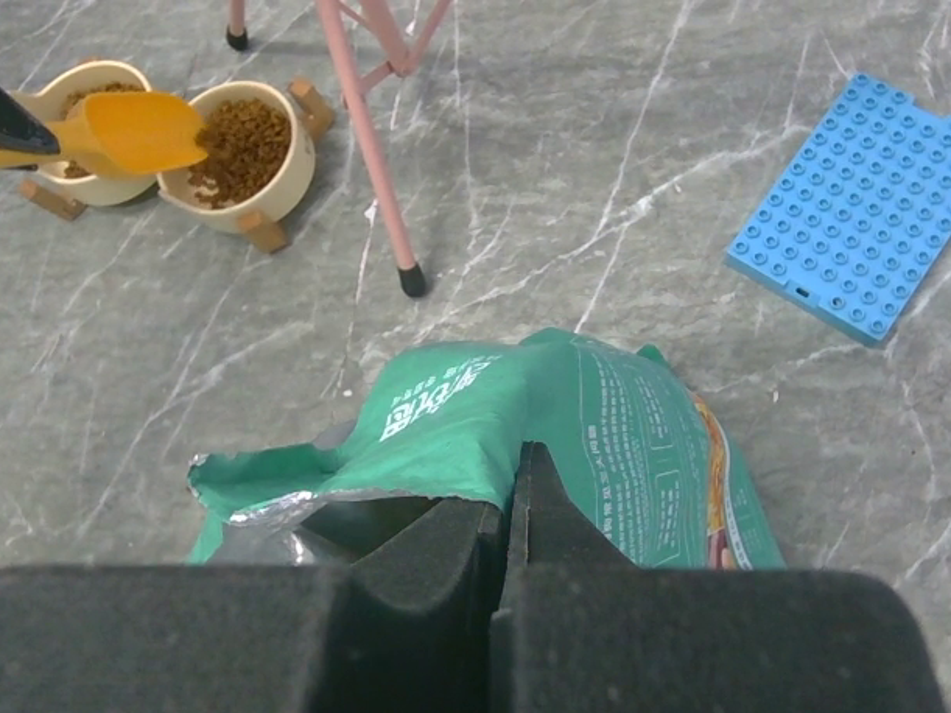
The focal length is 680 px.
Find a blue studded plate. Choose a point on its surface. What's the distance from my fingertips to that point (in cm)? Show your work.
Where the fingertips would meet: pixel (516, 455), depth ≈ 14.9 cm
Blue studded plate: pixel (867, 207), depth ≈ 50.3 cm
Forward = object depth - fingertip depth = 50.3 - 14.9 = 35.4 cm
Right of the fingertips ≈ 24.9 cm
Down from the fingertips ≈ -14.0 cm
Straight-line distance = √(forward² + right² + down²) = √(35.4² + 24.9² + (-14.0)²) = 45.5 cm
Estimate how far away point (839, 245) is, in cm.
49.9
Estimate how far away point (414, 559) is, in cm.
8.1
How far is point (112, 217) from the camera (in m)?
0.625
